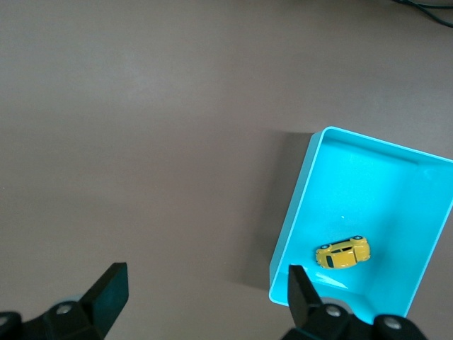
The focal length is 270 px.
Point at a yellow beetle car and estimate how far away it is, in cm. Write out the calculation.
Location: (342, 254)
Endpoints: (317, 261), (368, 246)
Size in pixels = √((368 - 317)² + (261 - 246)²) = 53 px
Real size ≈ 10.4 cm
Depth = focal length · real size / size in pixels = 270 · 10.4 / 53 = 53.0 cm
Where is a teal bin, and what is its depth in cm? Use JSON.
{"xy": [383, 191], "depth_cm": 54.3}
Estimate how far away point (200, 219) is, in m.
0.572
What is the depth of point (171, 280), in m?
0.594
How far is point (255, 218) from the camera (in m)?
0.566
